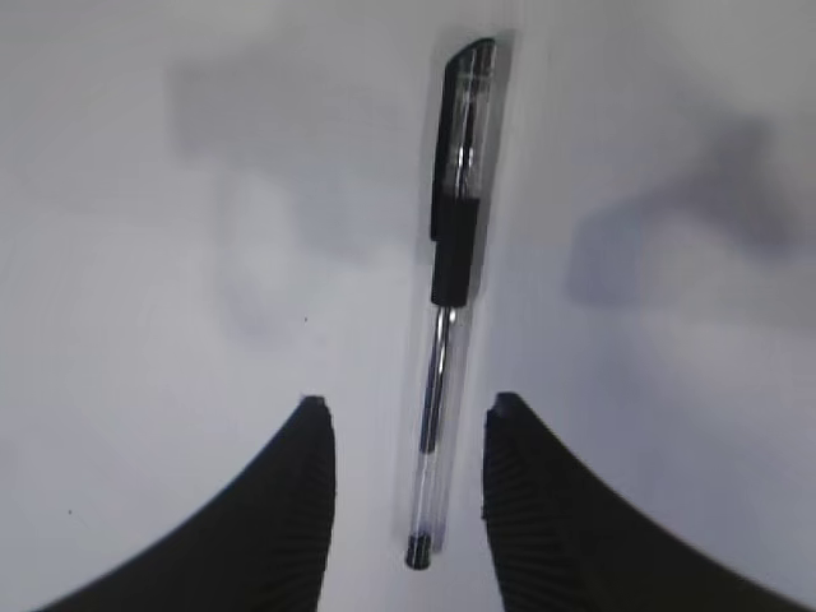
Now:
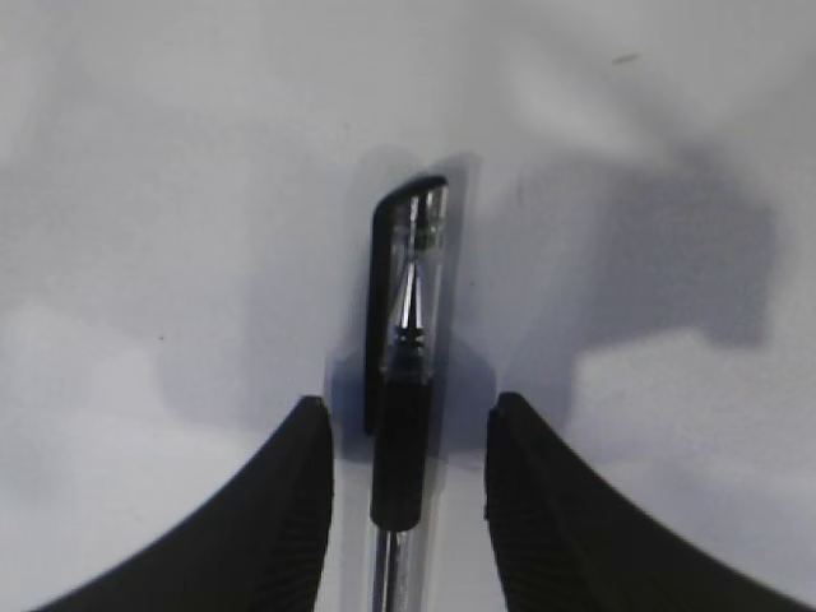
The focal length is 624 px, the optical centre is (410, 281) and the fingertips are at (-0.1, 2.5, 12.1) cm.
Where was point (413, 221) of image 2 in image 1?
[471, 69]
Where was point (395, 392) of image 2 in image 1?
[452, 201]
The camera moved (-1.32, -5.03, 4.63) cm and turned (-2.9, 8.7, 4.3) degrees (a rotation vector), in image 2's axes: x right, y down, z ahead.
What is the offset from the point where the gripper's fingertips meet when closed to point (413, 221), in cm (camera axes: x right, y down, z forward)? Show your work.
Match in image 1: (471, 69)
Lens distortion: small
Corrected for the turn = (471, 69) rotated by (2.9, -8.7, -4.3) degrees = (359, 33)
Parallax in y = 33 - 221 = -188 px
Pixels from centre = 33 - 281 = -248 px
Depth = (focal length * move down - pixels from centre * move ahead) / parallax = (624 * (-5.03) - (-248) * 4.63) / (-188) = (-3138.72 - (-1148.24)) / (-188) = -1990.48 / (-188) = 10.6 cm
Right of the camera = (x - centre x) * depth / focal length = (413 - 410) * 10.6 / 624 = 0.1 cm
Down from the camera = (y - centre y) * depth / focal length = (221 - 281) * 10.6 / 624 = -1.0 cm
From the fingertips = (right, down, depth) - fingertips = (0.1, -1.0, 10.6) - (-0.1, 2.5, 12.1) = (0.2, -3.5, -1.5) cm
Would closing now pinch that exact spot? no
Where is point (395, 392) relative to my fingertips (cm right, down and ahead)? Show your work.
Match in image 1: (452, 201)
Lens distortion: small
Corrected for the turn = (452, 201) rotated by (2.9, -8.7, -4.3) degrees = (350, 169)
Parallax in y = 169 - 392 = -223 px
Pixels from centre = 169 - 281 = -112 px
Depth = (focal length * move down - pixels from centre * move ahead) / parallax = (624 * (-5.03) - (-112) * 4.63) / (-223) = (-3138.72 - (-518.56)) / (-223) = -2620.16 / (-223) = 11.7 cm
Right of the camera = (x - centre x) * depth / focal length = (395 - 410) * 11.7 / 624 = -0.3 cm
Down from the camera = (y - centre y) * depth / focal length = (392 - 281) * 11.7 / 624 = 2.1 cm
From the fingertips = (right, down, depth) - fingertips = (-0.3, 2.1, 11.7) - (-0.1, 2.5, 12.1) = (-0.2, -0.4, -0.4) cm
Would closing now pinch that exact spot? yes
